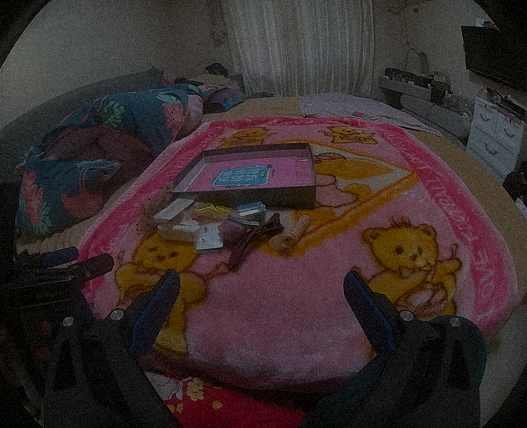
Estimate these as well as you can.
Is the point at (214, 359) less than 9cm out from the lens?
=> nope
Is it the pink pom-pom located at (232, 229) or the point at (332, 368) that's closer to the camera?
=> point at (332, 368)
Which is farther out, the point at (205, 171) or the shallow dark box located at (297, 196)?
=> point at (205, 171)
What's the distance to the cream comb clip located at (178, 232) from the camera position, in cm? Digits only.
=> 29.9
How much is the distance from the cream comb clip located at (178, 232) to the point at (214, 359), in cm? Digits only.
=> 19.7
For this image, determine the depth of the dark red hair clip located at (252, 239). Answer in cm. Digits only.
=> 27.2
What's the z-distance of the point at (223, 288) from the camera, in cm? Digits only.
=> 23.7
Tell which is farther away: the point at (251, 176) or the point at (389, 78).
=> point at (389, 78)
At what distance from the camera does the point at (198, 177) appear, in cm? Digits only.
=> 49.8
